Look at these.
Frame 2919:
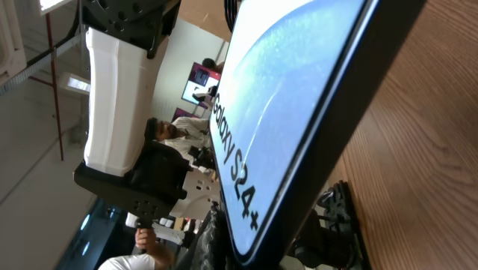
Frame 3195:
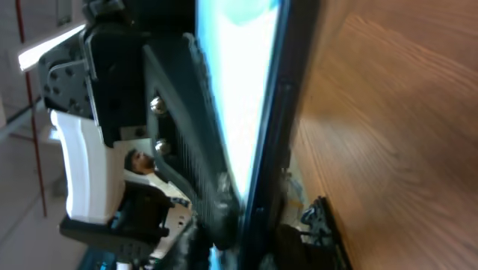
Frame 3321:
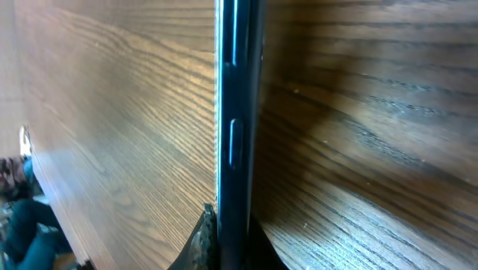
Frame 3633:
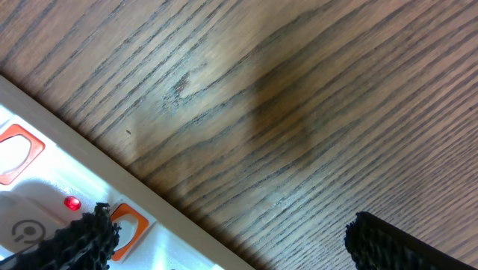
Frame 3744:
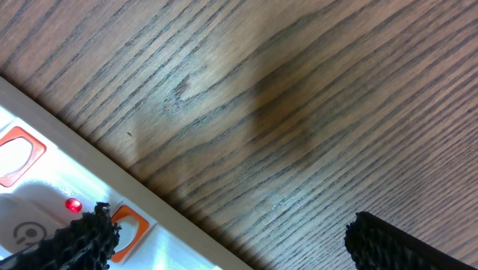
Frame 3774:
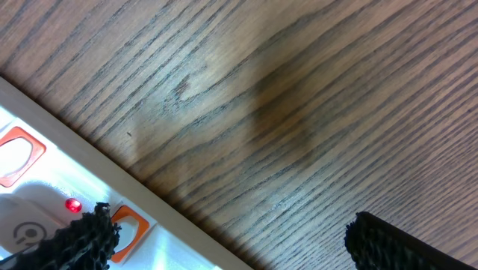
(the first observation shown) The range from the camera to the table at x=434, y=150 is 396mm.
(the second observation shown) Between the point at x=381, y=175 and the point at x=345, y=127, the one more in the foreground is the point at x=381, y=175.
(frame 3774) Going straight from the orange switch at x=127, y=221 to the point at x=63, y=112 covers 61mm.
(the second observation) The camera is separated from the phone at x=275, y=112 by 43mm.
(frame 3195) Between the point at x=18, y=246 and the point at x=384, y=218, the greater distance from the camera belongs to the point at x=18, y=246.
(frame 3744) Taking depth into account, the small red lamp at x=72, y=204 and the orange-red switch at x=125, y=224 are 23mm apart.
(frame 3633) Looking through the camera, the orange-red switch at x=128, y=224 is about 105mm away.
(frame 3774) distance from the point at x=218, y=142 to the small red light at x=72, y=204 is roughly 68mm
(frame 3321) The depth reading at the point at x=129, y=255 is 272mm.
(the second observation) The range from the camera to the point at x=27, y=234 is 3465mm.
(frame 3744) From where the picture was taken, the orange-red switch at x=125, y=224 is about 106mm away.
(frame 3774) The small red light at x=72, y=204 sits 100mm from the camera.
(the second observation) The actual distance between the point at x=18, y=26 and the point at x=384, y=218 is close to 4048mm.
